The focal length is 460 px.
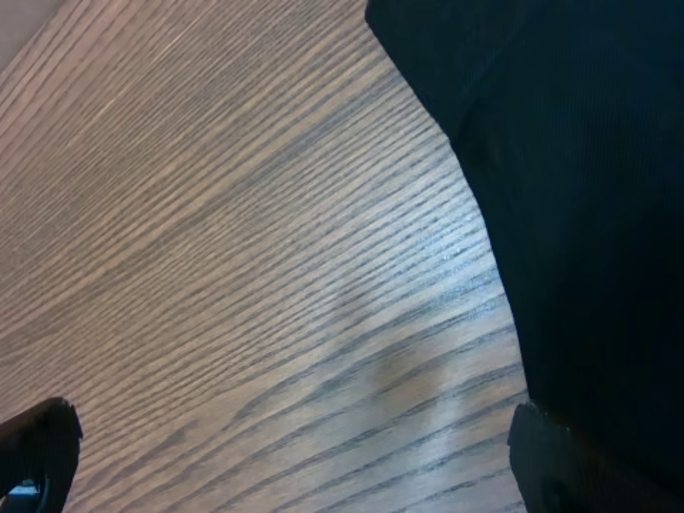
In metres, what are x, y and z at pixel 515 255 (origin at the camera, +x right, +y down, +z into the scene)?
(0.057, 0.000, 0.159)

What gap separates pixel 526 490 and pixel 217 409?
148 mm

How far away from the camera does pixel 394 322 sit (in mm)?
179

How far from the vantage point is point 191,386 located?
8.33 inches

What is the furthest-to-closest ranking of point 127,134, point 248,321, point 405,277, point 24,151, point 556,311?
point 24,151 > point 127,134 > point 248,321 > point 405,277 > point 556,311

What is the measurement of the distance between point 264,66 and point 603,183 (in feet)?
0.47

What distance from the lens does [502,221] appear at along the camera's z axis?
16.3cm

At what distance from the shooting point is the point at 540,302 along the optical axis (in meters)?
0.15

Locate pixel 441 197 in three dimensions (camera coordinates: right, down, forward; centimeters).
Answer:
(3.6, -2.2, 17.5)

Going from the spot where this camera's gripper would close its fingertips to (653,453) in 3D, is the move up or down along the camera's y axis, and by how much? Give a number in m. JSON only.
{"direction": "down", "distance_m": 0.020}

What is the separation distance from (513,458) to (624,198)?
0.09 meters

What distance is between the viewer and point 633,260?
0.14m

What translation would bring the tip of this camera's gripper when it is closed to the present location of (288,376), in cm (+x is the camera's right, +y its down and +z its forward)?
(-1.3, 1.6, 10.0)

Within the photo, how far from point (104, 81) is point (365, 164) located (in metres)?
0.16

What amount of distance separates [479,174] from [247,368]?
12.4cm

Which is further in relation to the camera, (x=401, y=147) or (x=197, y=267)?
(x=197, y=267)

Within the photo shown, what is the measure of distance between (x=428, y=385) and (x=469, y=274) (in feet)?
0.14

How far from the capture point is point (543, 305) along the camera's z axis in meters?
0.15

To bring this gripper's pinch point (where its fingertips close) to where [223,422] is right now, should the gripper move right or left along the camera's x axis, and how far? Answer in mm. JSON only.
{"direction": "left", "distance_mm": 44}

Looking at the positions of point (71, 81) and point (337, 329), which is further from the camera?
point (71, 81)

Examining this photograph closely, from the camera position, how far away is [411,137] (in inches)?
7.07

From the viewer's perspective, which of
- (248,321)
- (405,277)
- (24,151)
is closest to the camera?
(405,277)

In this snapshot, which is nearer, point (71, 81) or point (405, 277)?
point (405, 277)

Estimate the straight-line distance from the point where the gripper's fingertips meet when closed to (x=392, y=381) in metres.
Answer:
0.09

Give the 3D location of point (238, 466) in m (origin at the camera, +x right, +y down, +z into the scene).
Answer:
(-0.046, 0.093, 0.201)

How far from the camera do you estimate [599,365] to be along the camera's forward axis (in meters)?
0.14

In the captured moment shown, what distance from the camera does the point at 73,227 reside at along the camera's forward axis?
0.804 ft
